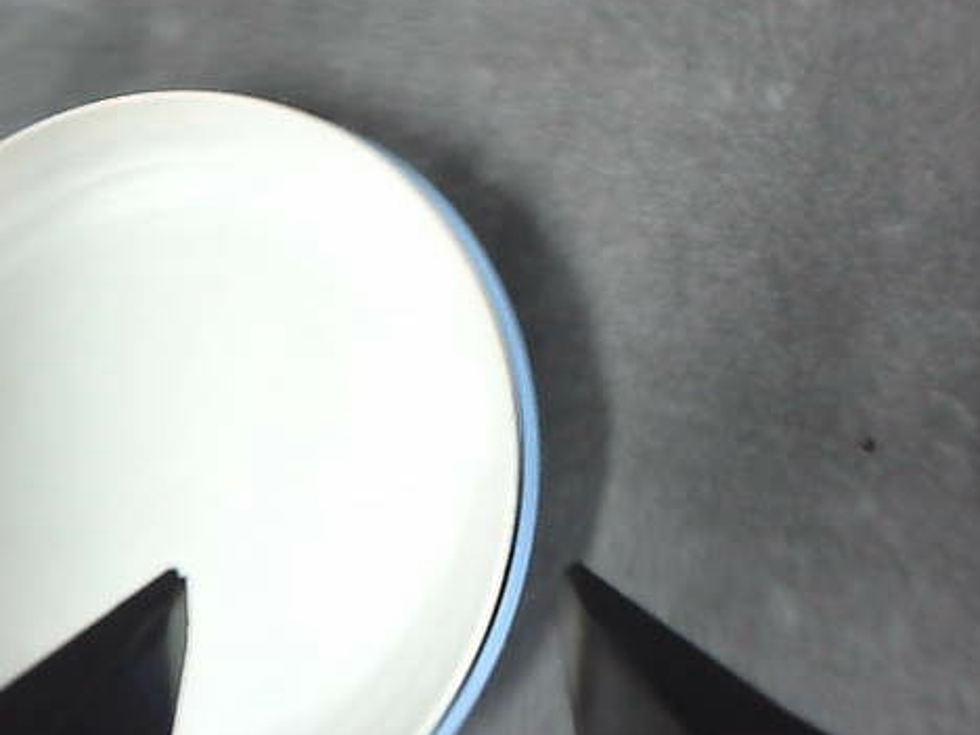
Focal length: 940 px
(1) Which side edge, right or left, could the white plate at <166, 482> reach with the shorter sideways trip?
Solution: left
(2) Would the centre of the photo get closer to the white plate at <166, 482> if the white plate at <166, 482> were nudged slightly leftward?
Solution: no
